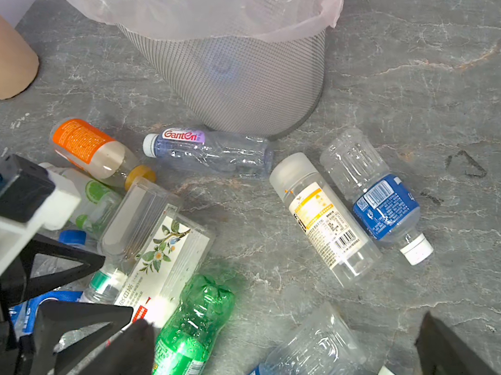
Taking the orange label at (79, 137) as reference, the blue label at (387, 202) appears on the right side in the photo.
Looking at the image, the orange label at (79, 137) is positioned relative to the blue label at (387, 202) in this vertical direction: up.
